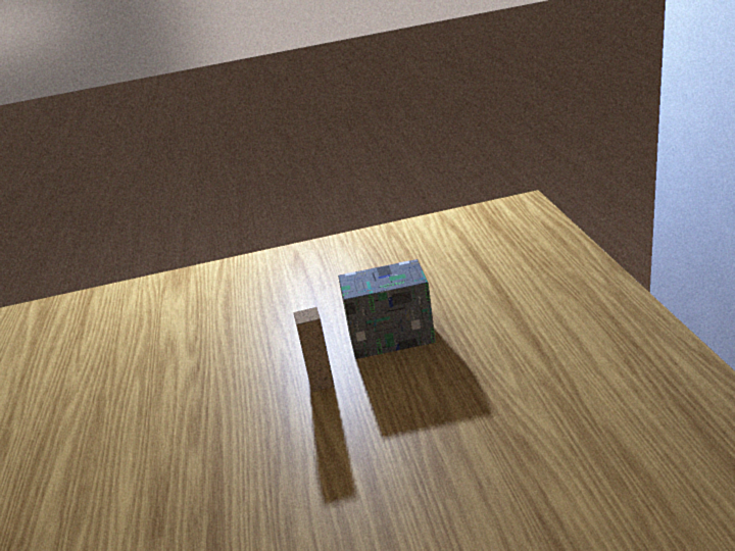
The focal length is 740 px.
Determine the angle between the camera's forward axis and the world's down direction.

61 deg

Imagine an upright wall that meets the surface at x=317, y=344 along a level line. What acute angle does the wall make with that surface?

0 deg

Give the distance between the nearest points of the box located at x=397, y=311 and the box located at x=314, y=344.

28 mm

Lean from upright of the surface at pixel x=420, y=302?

0 deg

